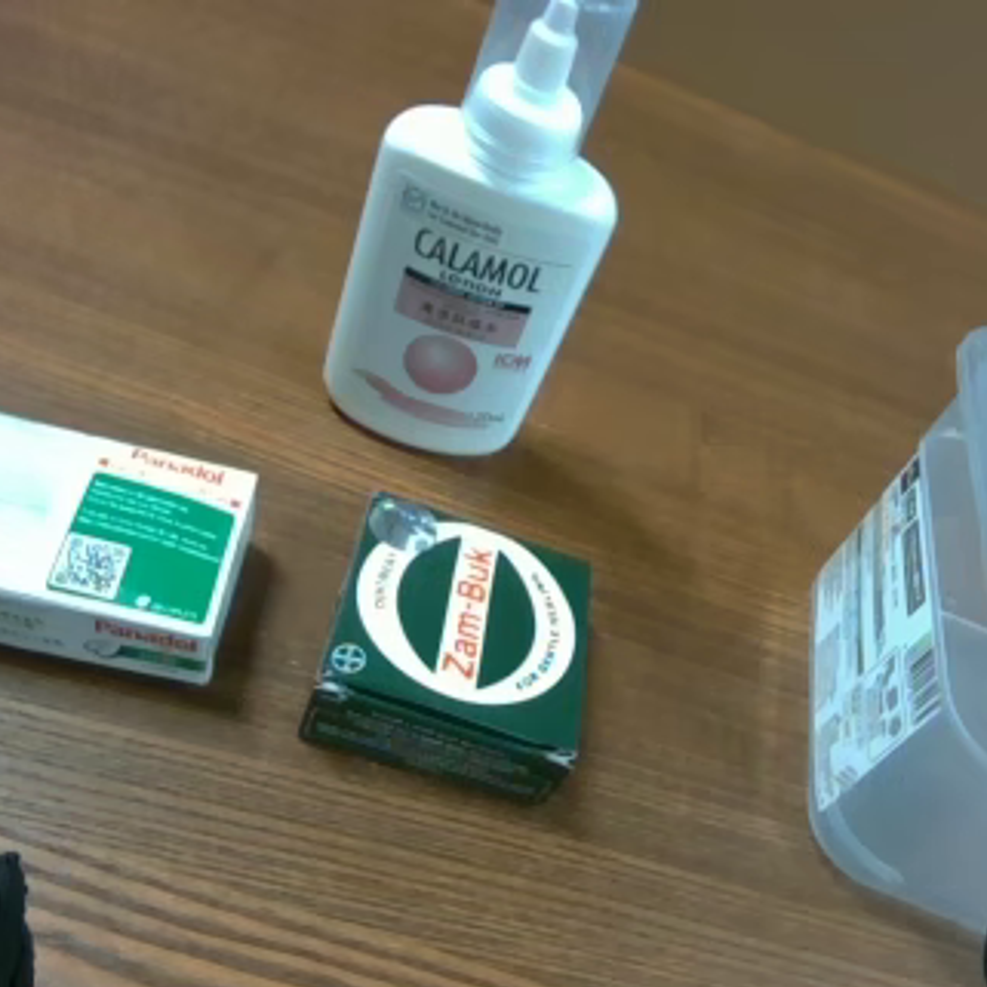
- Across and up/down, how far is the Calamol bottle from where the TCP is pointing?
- Needs 0.006 m to the left and 0.041 m up to point at the Calamol bottle.
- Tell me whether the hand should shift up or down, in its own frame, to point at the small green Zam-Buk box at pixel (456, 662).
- In the gripper's frame, the vertical direction toward the small green Zam-Buk box at pixel (456, 662) is down.
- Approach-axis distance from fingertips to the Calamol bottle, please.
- About 0.185 m.
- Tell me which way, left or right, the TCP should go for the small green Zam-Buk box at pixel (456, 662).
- Left for the small green Zam-Buk box.
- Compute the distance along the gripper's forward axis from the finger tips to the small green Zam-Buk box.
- Looks like 0.127 m.
